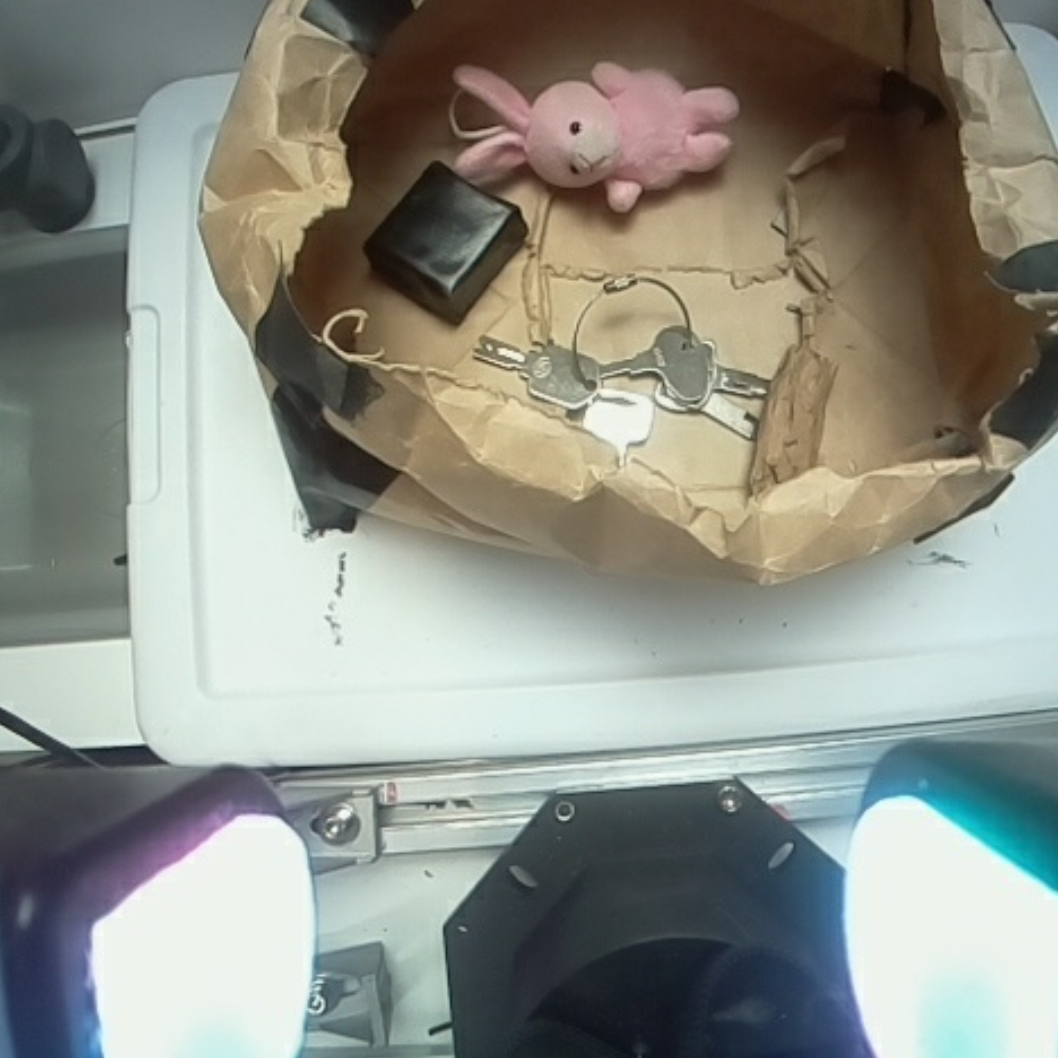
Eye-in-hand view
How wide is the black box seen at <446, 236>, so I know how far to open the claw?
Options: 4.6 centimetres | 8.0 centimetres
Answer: 4.6 centimetres
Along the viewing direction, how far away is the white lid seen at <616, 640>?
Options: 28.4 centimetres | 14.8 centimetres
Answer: 28.4 centimetres
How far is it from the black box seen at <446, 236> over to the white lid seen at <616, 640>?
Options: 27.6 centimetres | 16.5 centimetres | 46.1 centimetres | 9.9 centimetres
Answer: 16.5 centimetres
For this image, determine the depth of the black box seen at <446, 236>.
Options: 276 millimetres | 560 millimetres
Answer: 276 millimetres
